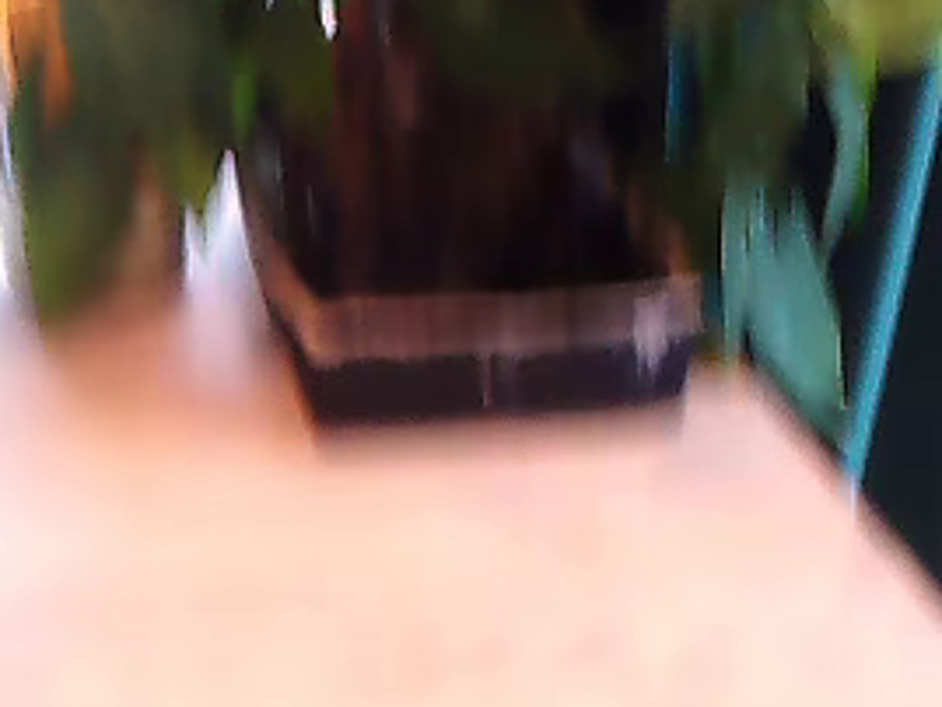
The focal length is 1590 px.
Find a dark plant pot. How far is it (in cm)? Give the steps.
Location: (611, 344)
Opposite edges: (259, 288), (692, 353)
Apparent size = √((692 - 259)² + (353 - 288)²) = 438 px
Physical size ≈ 13.4 cm
Distance from the camera = focal length · physical size / apparent size = 1590 · 13.4 / 438 = 48.6 cm
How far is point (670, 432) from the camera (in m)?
0.490
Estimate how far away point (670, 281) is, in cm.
49.2
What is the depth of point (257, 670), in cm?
38.4
